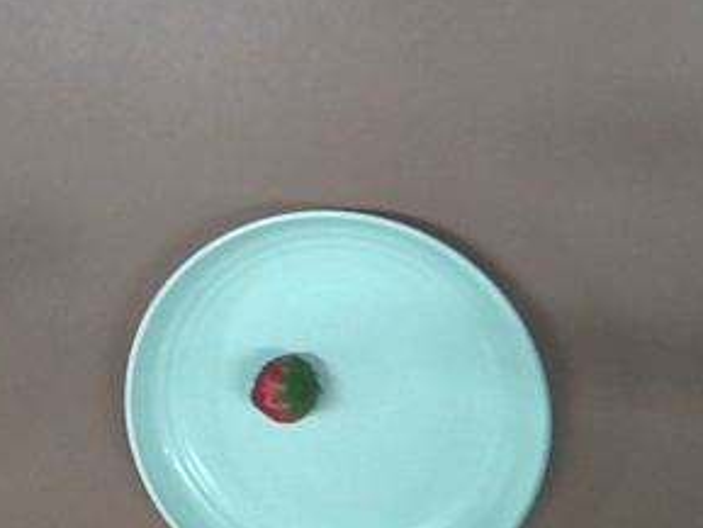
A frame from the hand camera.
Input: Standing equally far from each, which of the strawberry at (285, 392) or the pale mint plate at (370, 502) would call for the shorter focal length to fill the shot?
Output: The pale mint plate.
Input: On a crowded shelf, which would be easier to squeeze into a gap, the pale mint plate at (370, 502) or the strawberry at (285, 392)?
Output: The strawberry.
